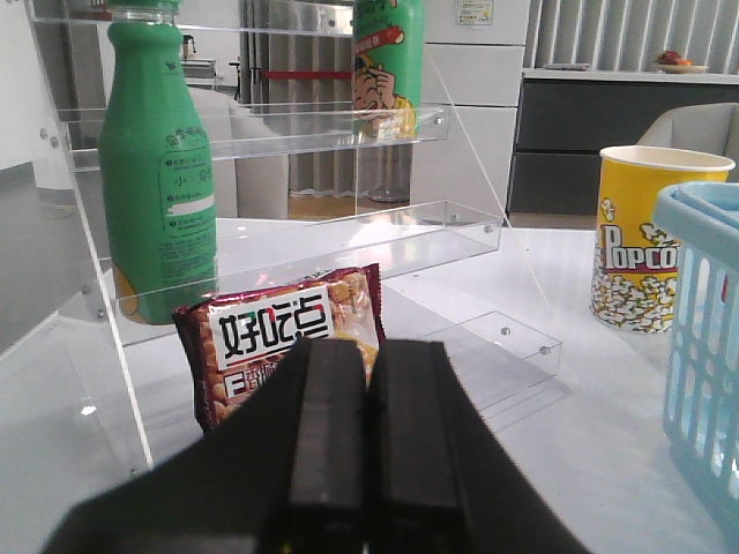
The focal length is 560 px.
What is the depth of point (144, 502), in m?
0.062
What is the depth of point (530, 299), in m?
0.671
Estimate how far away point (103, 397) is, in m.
0.459
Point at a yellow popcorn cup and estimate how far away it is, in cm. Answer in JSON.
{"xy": [647, 244], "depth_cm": 55.4}
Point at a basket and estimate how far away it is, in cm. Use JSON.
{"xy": [704, 336], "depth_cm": 35.3}
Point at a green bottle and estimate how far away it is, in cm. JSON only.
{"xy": [155, 174], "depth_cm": 33.2}
